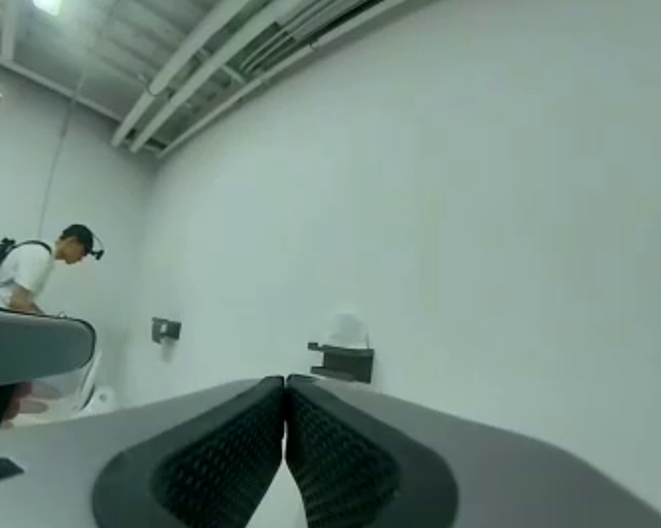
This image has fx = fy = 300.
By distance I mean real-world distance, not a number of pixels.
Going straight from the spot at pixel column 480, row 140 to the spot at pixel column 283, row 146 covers 3.0 ft.
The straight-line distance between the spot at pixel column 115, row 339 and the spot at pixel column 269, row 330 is 6.1 ft.
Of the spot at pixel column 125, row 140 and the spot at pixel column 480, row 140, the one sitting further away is the spot at pixel column 125, row 140.
